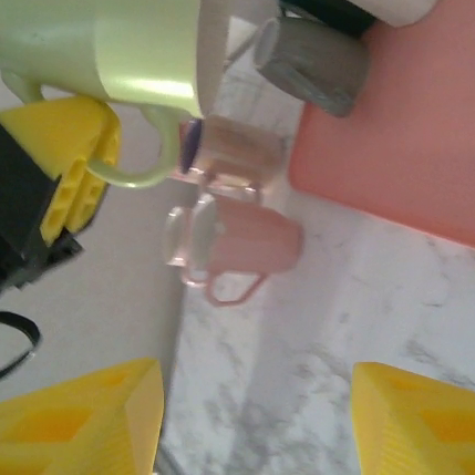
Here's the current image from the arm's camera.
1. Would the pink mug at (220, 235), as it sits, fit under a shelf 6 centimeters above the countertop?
No
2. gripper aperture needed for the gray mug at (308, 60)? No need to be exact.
Around 8 centimeters
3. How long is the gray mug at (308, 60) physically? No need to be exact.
Around 12 centimeters
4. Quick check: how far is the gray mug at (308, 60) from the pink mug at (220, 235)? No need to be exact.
Around 19 centimeters
